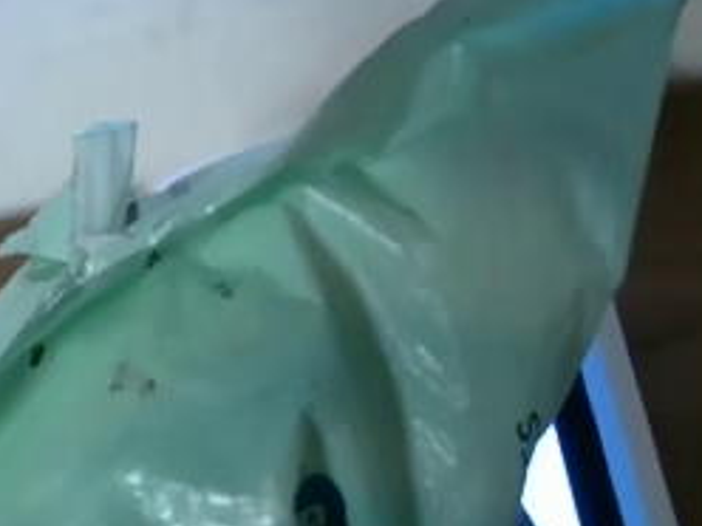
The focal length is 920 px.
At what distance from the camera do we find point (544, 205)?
0.075m

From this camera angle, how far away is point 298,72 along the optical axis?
0.233 m

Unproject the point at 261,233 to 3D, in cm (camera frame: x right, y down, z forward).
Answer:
(-0.7, -0.2, 6.9)

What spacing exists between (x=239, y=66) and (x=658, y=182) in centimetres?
11.0

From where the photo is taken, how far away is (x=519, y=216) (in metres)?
0.074

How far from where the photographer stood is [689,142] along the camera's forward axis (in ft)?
0.776

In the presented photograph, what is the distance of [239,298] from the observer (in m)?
0.067

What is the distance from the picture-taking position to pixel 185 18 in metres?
0.217

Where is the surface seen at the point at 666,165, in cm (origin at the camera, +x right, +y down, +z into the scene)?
(8.1, -2.5, 23.6)

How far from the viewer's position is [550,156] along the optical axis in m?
0.076

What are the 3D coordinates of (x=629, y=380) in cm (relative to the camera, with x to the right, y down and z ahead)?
(4.1, 1.7, 13.8)

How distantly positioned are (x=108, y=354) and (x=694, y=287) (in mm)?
184

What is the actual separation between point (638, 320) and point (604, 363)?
0.092m

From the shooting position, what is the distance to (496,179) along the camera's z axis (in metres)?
0.073

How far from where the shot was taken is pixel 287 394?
6.4 centimetres

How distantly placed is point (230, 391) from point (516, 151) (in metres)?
0.030
